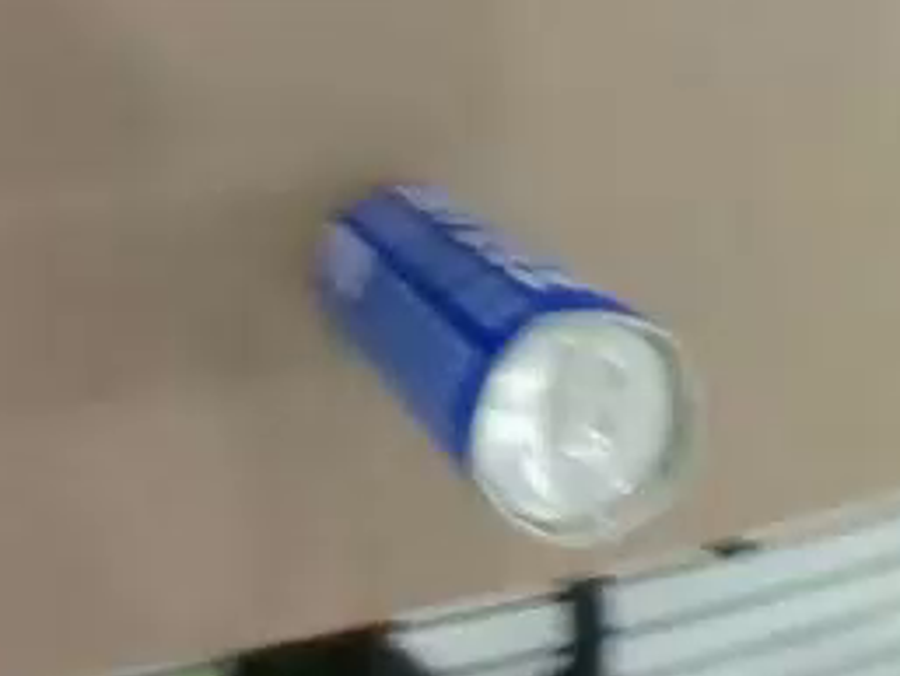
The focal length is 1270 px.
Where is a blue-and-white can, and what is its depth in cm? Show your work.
Location: (548, 387)
Edge pixels: (424, 429), (582, 284)
Span in the image = √((582 - 424)² + (429 - 284)²) = 214 px
Real span ≈ 4.6 cm
Depth = focal length × real span / span in the image = 1270 × 4.6 / 214 = 27.3 cm
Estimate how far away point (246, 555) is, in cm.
37.7
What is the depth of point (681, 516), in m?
0.437
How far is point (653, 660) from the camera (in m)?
0.625
